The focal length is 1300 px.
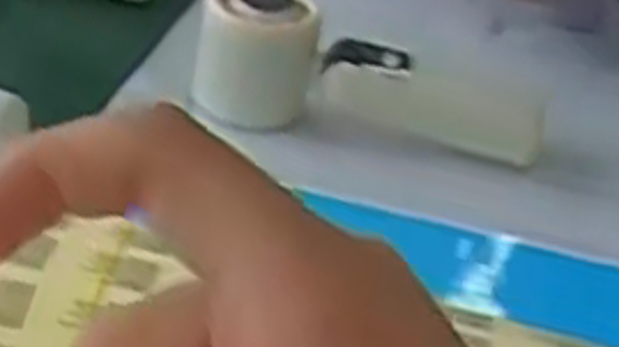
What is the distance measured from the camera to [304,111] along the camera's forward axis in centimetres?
64.6

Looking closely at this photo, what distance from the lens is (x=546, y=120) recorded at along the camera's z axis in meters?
0.651

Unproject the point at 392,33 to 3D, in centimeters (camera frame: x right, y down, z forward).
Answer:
(5.4, -9.2, 85.8)

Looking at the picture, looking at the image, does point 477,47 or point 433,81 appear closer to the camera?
point 433,81

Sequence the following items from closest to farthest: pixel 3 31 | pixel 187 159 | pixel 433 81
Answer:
1. pixel 187 159
2. pixel 433 81
3. pixel 3 31

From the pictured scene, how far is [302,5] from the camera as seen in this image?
2.047 ft

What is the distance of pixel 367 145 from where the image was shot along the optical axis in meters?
0.637

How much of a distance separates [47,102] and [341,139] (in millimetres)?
261

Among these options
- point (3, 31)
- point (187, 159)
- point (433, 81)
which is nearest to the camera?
point (187, 159)

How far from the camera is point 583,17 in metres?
0.770

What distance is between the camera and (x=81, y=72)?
814 mm

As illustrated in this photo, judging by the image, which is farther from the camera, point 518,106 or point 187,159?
point 518,106

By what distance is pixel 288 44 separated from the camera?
621mm

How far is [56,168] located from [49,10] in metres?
0.610

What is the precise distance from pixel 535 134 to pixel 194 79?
0.167 meters

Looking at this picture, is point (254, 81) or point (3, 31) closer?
point (254, 81)

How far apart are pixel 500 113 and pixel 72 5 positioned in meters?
0.301

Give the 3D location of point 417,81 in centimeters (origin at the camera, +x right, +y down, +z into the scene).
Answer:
(4.9, -4.2, 59.8)

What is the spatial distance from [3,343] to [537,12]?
422mm

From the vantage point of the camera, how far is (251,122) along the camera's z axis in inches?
25.24

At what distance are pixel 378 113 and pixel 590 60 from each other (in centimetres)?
19.8

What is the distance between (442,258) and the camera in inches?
23.26

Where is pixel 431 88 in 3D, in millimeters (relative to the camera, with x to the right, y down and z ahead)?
(55, -39, 600)
